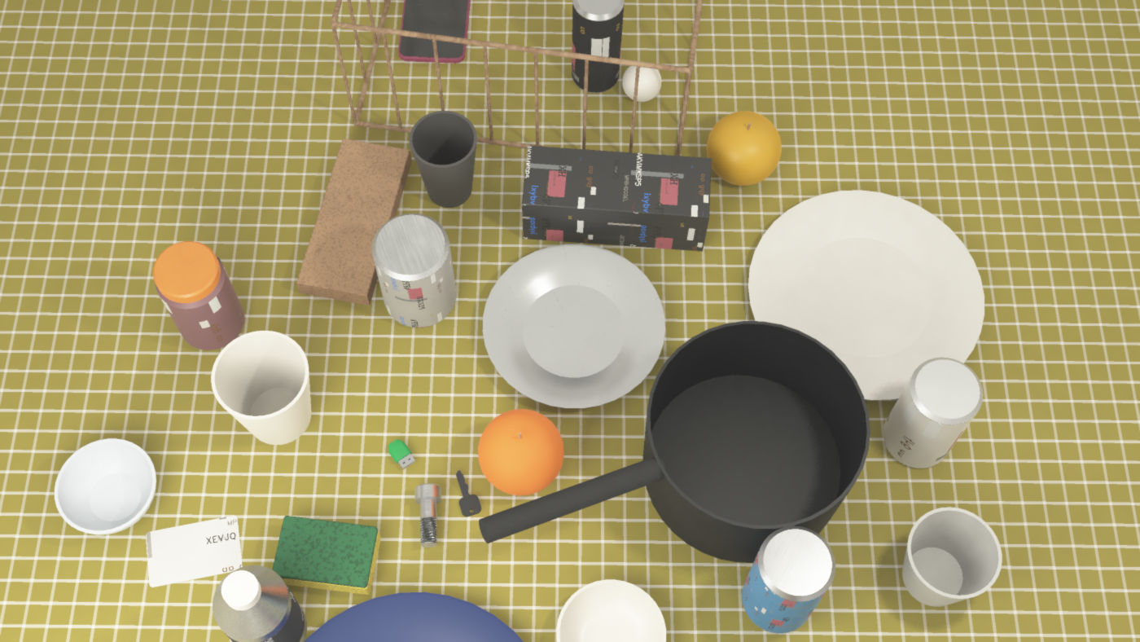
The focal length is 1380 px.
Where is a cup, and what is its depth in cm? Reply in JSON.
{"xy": [443, 148], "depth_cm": 144.8}
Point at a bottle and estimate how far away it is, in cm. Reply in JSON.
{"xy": [258, 607], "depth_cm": 115.0}
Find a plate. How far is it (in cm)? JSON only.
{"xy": [573, 326], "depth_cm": 139.8}
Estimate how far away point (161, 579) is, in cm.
128.3
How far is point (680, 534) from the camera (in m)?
1.295
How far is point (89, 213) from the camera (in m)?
1.456
